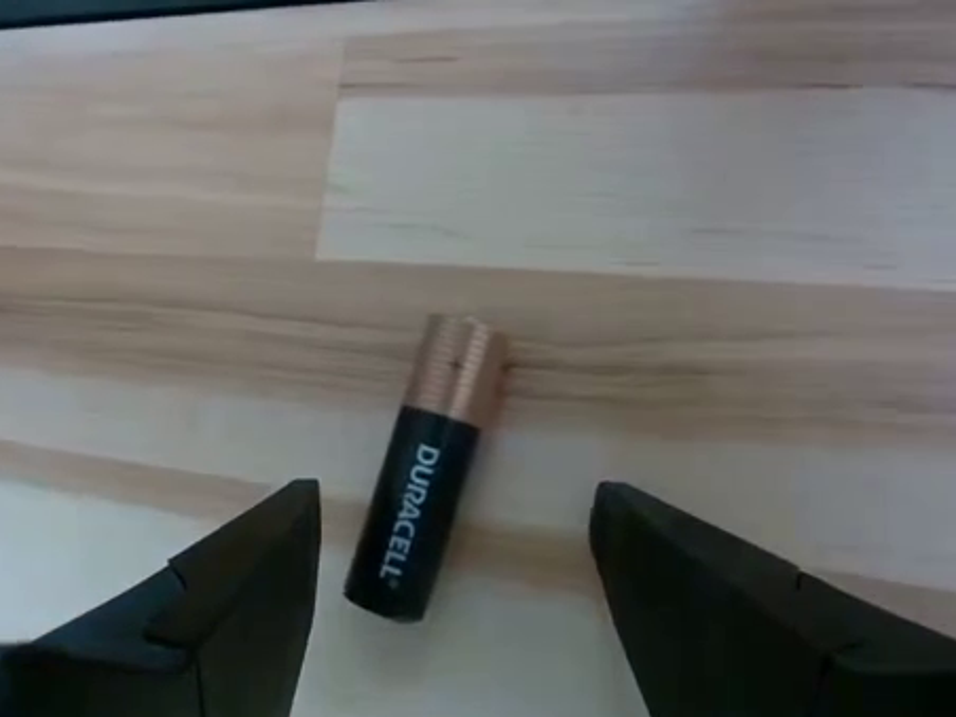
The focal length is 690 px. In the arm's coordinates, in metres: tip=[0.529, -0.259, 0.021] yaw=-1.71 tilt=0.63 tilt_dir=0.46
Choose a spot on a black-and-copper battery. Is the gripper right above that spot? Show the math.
Black-and-copper battery: at (421, 466)
Where the gripper would land: (459, 508)
Error right in the picture ≈ -0.004 m
Error up in the picture ≈ 0.007 m
Picture right, in the arm's axes = (cos(yaw), sin(yaw)) = (cos(-1.71), sin(-1.71)) = (-0.139, -0.990)
Picture up, in the arm's axes = (-sin(yaw), cos(yaw)) = (0.990, -0.139)
Move = error right × picture right + error up × picture up = -0.004 × (-0.139, -0.990) + 0.007 × (0.990, -0.139) = (0.007, 0.003) m
Target = tip + move = (0.529, -0.259) + (0.007, 0.003) = (0.536, -0.256) m
Distance to move = √(0.007² + 0.003²) = 0.008 m
Lined up (within 0.02 m)? 0.008 < 0.02, so yes
